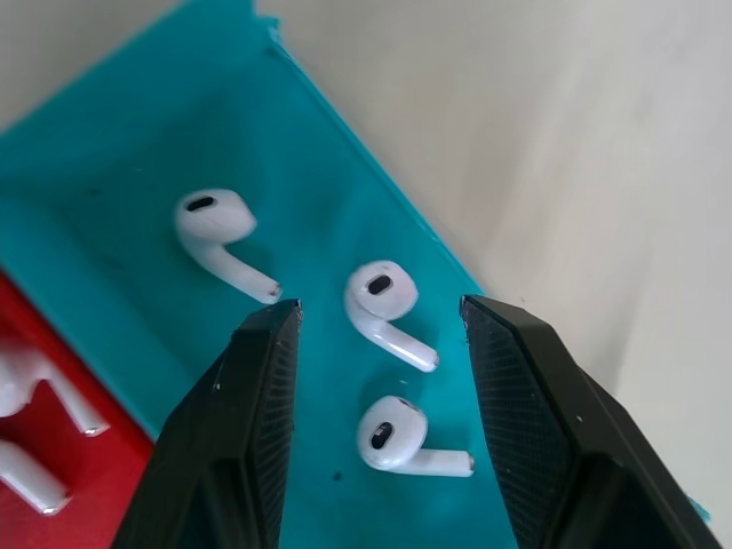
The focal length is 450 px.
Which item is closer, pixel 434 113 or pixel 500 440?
pixel 500 440

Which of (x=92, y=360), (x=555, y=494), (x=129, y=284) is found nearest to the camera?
(x=555, y=494)

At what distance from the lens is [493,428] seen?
88 mm

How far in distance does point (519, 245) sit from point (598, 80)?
0.185 feet

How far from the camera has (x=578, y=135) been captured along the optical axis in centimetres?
13.6

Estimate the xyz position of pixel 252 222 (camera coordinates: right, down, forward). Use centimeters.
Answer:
(-2.8, -1.3, 11.7)

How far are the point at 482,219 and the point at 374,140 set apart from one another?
3.9 cm

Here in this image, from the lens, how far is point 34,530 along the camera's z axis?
117 millimetres

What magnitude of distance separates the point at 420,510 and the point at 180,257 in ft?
0.31

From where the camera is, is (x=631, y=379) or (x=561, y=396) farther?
(x=631, y=379)

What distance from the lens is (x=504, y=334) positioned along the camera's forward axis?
0.258 feet

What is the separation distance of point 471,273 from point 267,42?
0.278ft

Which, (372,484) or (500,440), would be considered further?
(372,484)

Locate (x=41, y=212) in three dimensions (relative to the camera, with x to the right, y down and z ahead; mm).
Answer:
(-78, -15, 110)

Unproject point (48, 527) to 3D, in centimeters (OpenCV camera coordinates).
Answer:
(-8.1, 6.7, 11.7)

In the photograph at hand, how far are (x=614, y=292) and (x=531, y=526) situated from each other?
0.300ft

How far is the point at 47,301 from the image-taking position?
9.2 cm

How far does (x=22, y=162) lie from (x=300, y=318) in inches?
2.82

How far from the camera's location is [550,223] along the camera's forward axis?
135 mm

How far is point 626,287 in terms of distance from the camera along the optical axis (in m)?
0.14

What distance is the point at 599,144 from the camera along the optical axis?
13.6cm

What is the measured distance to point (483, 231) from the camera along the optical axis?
0.434ft

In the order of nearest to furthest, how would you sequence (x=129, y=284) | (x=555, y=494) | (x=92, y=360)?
(x=555, y=494)
(x=92, y=360)
(x=129, y=284)
